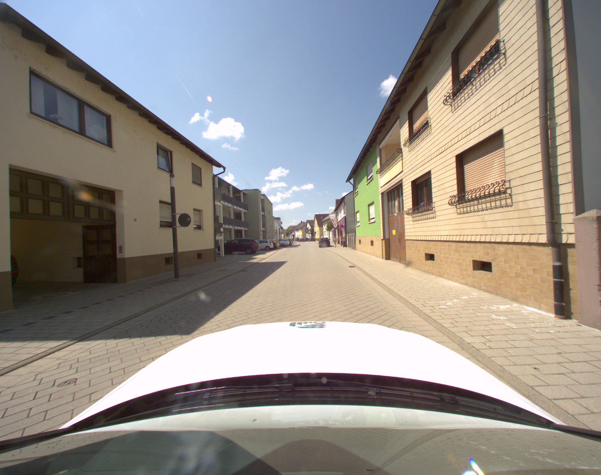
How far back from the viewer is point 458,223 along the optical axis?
621cm

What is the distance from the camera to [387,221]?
13.3 meters

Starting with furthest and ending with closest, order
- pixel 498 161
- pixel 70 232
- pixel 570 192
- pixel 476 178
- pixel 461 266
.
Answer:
pixel 70 232
pixel 461 266
pixel 476 178
pixel 498 161
pixel 570 192

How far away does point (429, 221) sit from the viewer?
7.78 meters

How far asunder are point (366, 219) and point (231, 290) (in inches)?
518

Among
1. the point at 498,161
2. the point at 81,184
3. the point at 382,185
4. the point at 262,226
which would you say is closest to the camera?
the point at 498,161

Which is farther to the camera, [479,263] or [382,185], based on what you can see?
[382,185]

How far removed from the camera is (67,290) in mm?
7867

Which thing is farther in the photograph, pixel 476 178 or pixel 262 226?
pixel 262 226

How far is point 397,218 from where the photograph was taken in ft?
39.1

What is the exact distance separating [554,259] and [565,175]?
1.33 m

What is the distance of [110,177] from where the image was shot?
27.7ft

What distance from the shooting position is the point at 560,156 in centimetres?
358

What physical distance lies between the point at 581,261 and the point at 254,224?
3855 centimetres

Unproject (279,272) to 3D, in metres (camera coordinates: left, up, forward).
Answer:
(1.18, -1.67, 10.53)

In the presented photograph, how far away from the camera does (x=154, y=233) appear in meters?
10.6

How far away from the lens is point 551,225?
3.71 metres

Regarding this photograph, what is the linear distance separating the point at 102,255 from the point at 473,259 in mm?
12848

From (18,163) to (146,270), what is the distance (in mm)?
5364

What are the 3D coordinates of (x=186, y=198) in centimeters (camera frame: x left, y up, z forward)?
(698, 219, 1327)

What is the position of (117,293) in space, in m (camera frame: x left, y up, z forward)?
(5.92, -1.81, 7.12)

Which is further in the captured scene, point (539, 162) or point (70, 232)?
point (70, 232)

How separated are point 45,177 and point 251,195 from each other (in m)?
33.5
